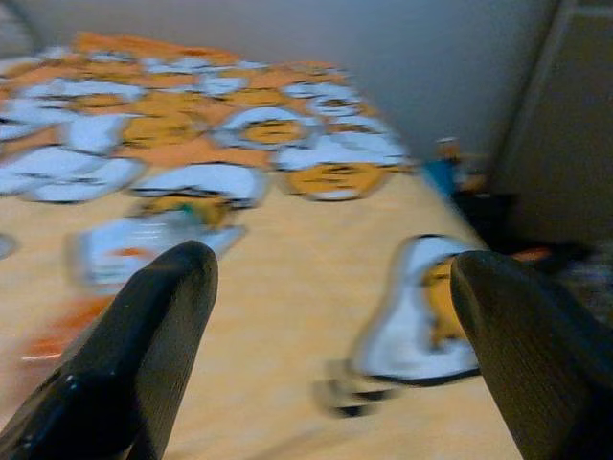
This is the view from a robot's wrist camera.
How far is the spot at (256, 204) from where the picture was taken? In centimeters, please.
39.5 cm

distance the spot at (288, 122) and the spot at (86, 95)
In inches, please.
16.1 in

